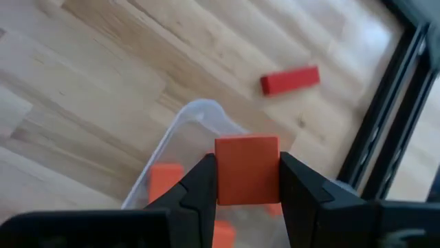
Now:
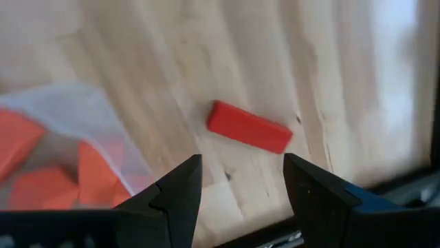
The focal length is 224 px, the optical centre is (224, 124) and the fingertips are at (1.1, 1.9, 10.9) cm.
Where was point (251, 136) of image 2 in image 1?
[296, 81]
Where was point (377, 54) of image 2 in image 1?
out of view
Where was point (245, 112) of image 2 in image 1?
[283, 72]
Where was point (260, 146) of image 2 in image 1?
[306, 84]
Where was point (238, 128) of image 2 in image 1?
[286, 81]
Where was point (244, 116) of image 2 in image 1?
[284, 74]
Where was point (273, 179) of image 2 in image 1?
[329, 107]
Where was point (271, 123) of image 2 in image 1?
[301, 68]
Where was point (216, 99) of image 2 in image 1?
[261, 76]
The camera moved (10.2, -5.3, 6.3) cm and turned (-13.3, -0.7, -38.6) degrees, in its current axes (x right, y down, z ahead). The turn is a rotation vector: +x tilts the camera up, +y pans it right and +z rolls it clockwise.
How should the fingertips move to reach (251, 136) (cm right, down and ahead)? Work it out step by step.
Match in image 1: (296, 81)
Lens distortion: small
With the camera's turn undone = (296, 81) rotated by (13.3, 0.7, 38.6) degrees = (331, 88)
Parallax in x = 331 − 251 = 80 px
Pixels from centre = 331 − 224 = 107 px
Depth = (focal length × move right − pixels from centre × move ahead) ÷ parallax = (224 × 10.2 − 107 × 6.3) ÷ 80 = (2284.8 − 674.1) ÷ 80 = 1610.7 ÷ 80 = 20.1 cm
Right of the camera = (x − centre x) × depth ÷ focal length = (251 − 224) × 20.1 ÷ 224 = 2.4 cm
Down from the camera = (y − centre y) × depth ÷ focal length = (136 − 124) × 20.1 ÷ 224 = 1.1 cm
From the fingertips = (right, down, depth) − fingertips = (2.4, 1.1, 20.1) − (1.1, 1.9, 10.9) = (1.3, -0.8, 9.2) cm
Between the fingers? no
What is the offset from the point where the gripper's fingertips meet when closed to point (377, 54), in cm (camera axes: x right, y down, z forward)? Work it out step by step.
Match in image 1: out of view, so can't triangulate
Depth by eye ≈ 20.6 cm
Right of the camera = (x − centre x) × depth ÷ focal length = (377 − 224) × 20.6 ÷ 224 = 14.1 cm
Down from the camera = (y − centre y) × depth ÷ focal length = (54 − 124) × 20.6 ÷ 224 = -6.4 cm
From the fingertips = (right, down, depth) − fingertips = (14.1, -6.4, 20.6) − (1.1, 1.9, 10.9) = (13.0, -8.3, 9.7) cm
Between the fingers? no
